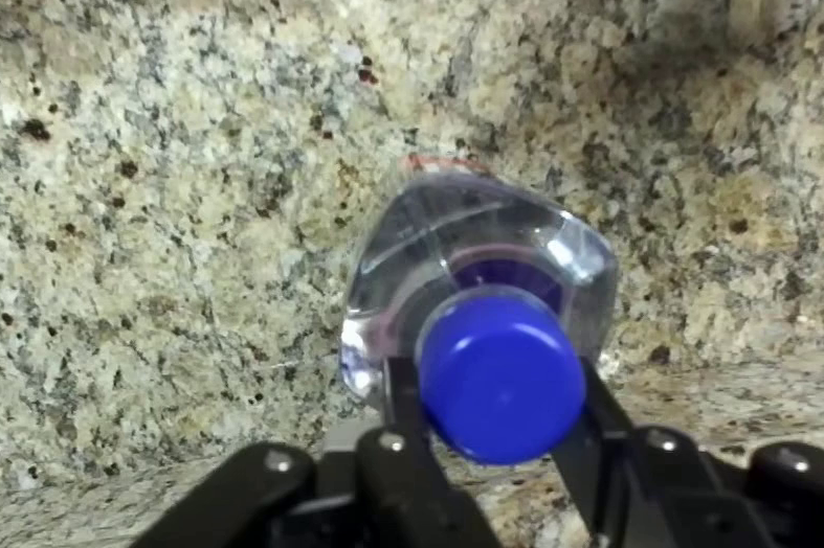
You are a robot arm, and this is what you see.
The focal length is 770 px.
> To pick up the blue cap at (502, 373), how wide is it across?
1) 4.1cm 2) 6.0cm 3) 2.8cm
3
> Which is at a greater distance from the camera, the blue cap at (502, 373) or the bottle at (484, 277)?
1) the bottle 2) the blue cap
1
